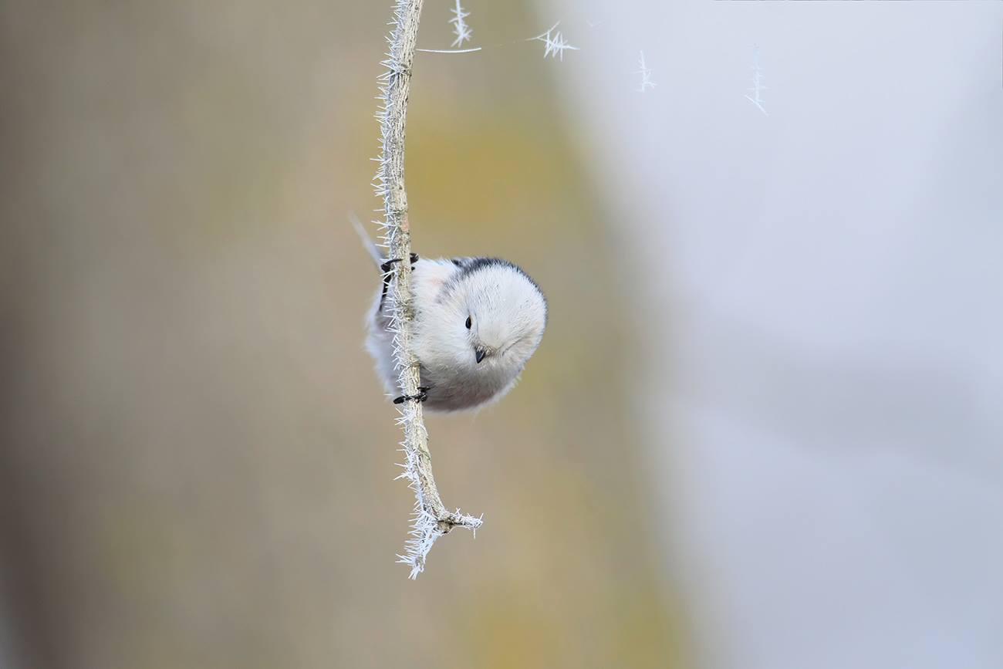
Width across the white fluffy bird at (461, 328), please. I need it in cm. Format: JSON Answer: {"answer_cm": 5.6}
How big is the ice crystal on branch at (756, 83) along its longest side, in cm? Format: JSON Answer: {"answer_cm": 2.3}
